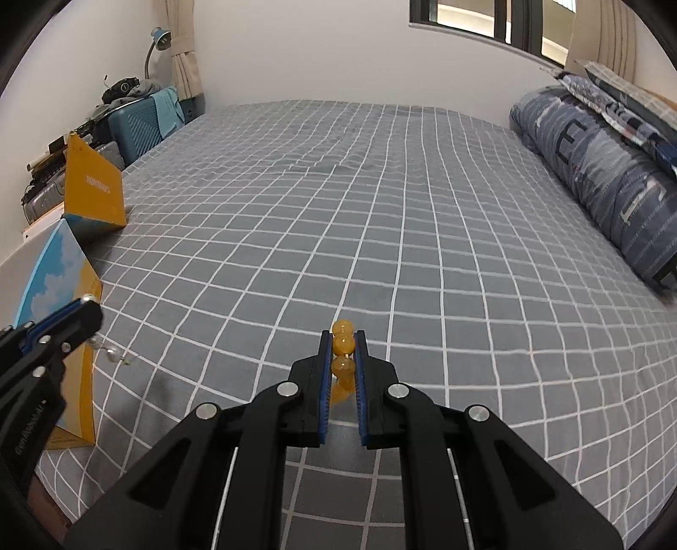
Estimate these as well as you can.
The point at <480, 257> is farther from the camera than the point at <390, 350> by 3.9 in.
The depth of the point at <145, 373> is 6.8 in.
The depth of the point at <504, 184> is 20.4 in.
